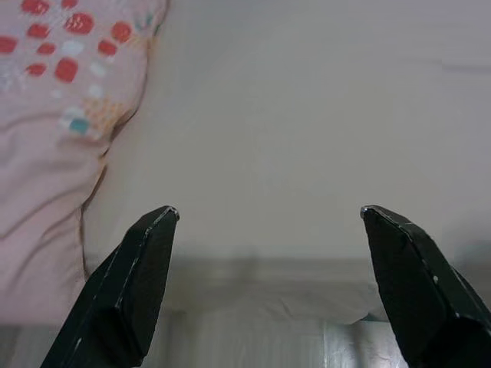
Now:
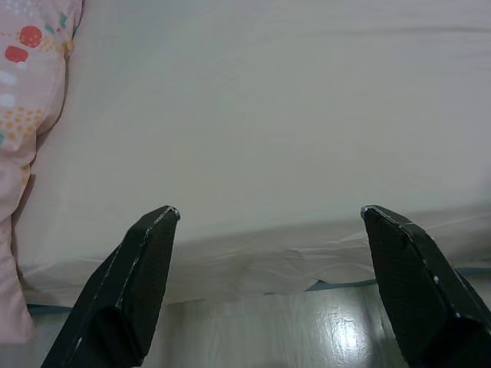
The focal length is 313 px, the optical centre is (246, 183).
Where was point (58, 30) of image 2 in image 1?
[145, 28]
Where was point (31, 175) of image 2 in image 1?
[105, 166]
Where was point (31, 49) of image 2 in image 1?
[120, 44]
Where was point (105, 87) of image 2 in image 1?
[184, 88]
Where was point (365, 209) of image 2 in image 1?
on the gripper
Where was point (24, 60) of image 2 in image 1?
[113, 54]
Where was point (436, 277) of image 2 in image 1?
on the gripper
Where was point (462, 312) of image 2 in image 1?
on the gripper
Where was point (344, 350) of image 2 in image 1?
out of view
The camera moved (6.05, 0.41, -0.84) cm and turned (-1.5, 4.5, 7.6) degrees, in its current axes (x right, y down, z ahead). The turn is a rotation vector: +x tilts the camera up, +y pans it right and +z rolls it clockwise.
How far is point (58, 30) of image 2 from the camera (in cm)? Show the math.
Match in image 1: (145, 28)
Lens distortion: small
Without the rotation = (145, 28) rotated by (1.5, -4.5, -7.6) degrees = (94, 30)
Parallax in x = 94 - 58 = 36 px
Pixels from centre = 94 - 246 = -152 px
Depth = (focal length * move right - pixels from centre * move ahead) / parallax = (313 * 6.05 - (-152) * (-0.84)) / 36 = (1893.65 - 127.68) / 36 = 1765.97 / 36 = 49.1 cm
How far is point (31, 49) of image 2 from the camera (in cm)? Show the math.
Match in image 1: (120, 44)
Lens distortion: small
Without the rotation = (120, 44) rotated by (1.5, -4.5, -7.6) degrees = (70, 49)
Parallax in x = 70 - 31 = 39 px
Pixels from centre = 70 - 246 = -176 px
Depth = (focal length * move right - pixels from centre * move ahead) / parallax = (313 * 6.05 - (-176) * (-0.84)) / 39 = (1893.65 - 147.84) / 39 = 1745.81 / 39 = 44.8 cm
